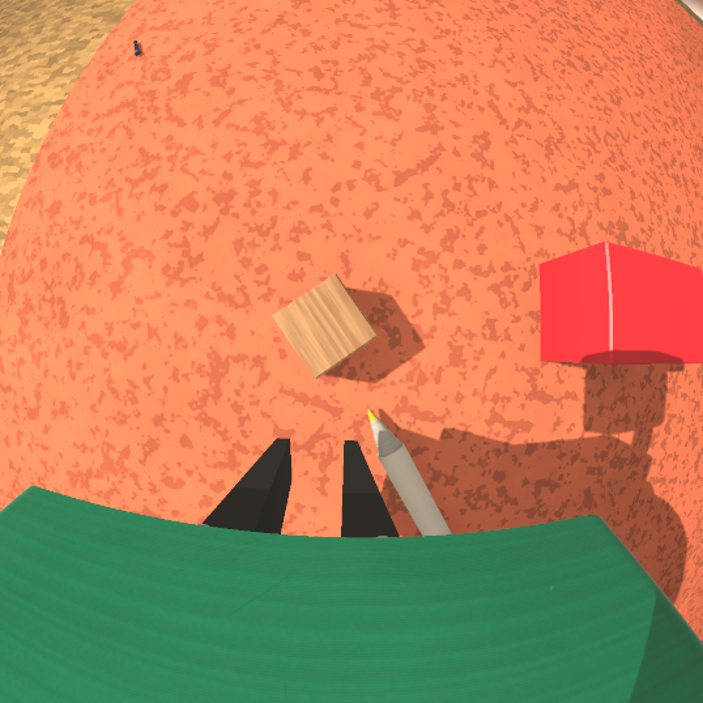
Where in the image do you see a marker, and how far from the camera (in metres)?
(407, 480), 0.169 metres

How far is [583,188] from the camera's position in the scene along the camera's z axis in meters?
0.19

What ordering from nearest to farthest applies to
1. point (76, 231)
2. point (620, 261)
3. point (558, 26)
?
point (620, 261)
point (76, 231)
point (558, 26)

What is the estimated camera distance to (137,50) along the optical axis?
157mm

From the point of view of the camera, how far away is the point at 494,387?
188 mm

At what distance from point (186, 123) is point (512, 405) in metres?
0.25

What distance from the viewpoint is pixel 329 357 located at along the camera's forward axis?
0.15m

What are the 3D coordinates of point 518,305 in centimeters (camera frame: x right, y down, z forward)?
(9.3, -2.6, 18.9)

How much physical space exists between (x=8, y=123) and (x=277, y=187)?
1.90 metres

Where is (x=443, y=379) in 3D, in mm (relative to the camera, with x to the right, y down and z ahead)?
(48, 15, 185)

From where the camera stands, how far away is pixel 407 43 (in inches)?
7.09

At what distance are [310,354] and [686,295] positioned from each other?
20.1 cm

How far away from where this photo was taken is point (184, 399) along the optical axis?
0.564 ft

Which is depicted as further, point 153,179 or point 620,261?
point 153,179

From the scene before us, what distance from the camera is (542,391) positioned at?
191mm

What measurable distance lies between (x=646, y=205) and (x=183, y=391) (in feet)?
1.11

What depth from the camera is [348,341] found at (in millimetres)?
148

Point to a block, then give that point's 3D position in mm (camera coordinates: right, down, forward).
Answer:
[326, 326], at (-10, -10, 147)
